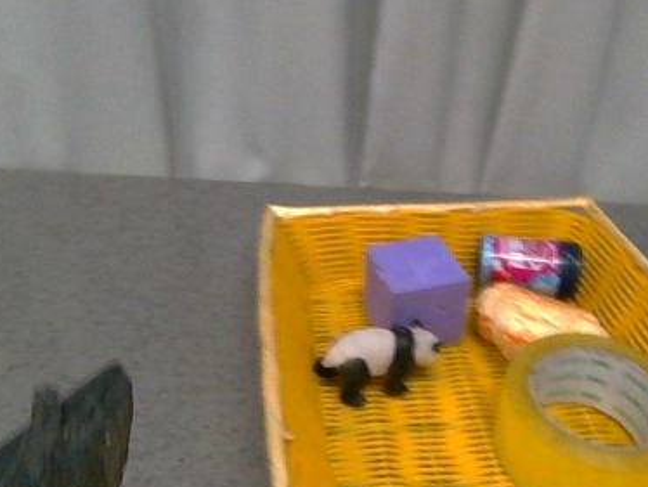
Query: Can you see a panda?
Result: yes
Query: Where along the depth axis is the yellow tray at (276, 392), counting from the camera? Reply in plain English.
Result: The depth of the yellow tray at (276, 392) is 37.8cm.
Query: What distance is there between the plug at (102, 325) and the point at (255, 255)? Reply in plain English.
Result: I can't spot any plug.
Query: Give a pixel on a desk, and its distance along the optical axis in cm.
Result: (54, 271), 58.6cm
